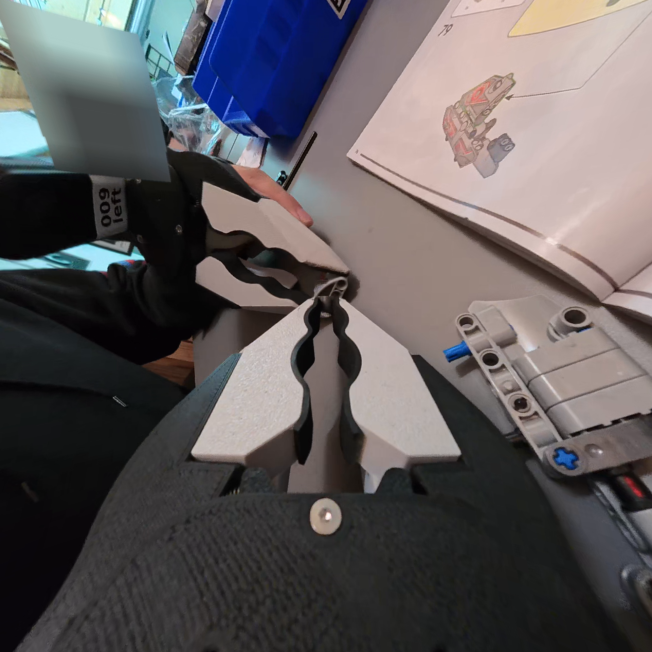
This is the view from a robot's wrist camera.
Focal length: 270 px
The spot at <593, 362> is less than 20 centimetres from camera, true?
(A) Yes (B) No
A

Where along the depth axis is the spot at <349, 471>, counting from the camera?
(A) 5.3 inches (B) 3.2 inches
A

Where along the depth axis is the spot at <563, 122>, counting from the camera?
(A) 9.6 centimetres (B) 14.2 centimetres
A

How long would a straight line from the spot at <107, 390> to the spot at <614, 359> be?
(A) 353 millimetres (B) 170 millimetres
A

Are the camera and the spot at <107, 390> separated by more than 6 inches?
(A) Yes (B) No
A

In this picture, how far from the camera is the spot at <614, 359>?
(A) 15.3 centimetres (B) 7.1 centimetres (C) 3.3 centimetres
B

